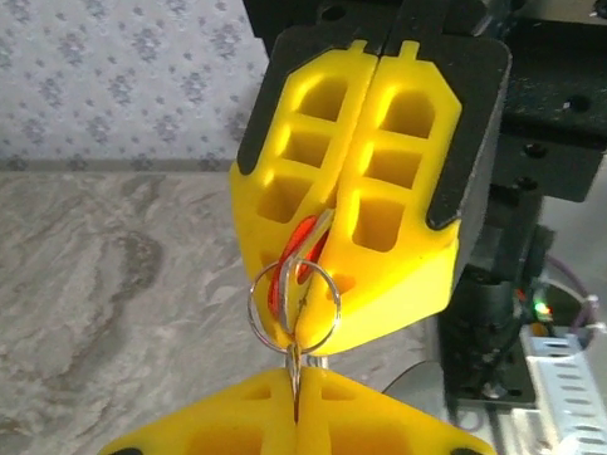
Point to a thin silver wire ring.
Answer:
(292, 304)

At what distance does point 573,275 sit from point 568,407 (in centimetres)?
14.5

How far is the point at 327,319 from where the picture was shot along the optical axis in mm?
96

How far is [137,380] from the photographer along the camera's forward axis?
1.430 feet

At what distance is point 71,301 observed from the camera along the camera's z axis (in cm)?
51.8

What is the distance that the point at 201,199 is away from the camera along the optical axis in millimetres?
652

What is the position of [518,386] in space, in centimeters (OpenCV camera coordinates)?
(17.1, 12.7, 40.0)

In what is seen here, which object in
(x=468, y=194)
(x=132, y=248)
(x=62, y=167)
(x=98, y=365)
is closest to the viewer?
(x=468, y=194)

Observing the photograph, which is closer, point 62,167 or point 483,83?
point 483,83

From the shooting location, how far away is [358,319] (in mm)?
98

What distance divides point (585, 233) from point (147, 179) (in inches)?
22.03

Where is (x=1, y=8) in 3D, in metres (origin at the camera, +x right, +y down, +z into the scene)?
(-0.426, -0.309, 0.667)

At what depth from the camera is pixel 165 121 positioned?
0.751 meters

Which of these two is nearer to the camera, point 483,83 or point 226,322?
point 483,83

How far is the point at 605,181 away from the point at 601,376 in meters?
0.306

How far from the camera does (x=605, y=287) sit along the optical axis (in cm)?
48.6

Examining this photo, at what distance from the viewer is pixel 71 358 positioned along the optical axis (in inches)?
18.02

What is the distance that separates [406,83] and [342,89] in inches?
0.57
